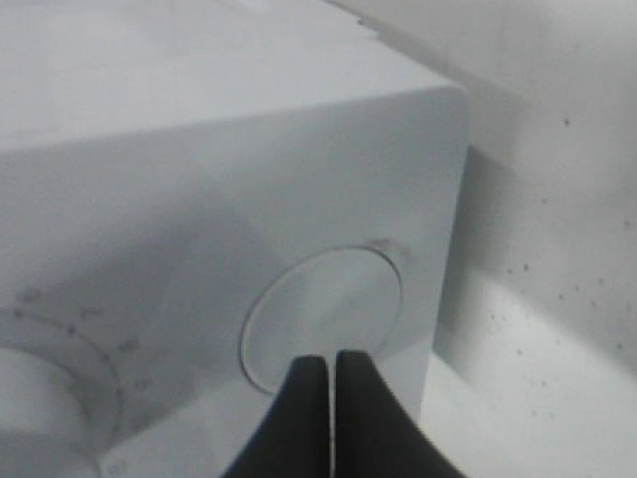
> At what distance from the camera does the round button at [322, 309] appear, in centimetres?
11.9 cm
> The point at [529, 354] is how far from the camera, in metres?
0.139 m
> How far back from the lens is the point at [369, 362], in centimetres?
11.4 cm
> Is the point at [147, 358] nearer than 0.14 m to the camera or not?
yes
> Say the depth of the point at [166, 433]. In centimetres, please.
11.5 cm
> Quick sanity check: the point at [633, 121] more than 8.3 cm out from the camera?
yes
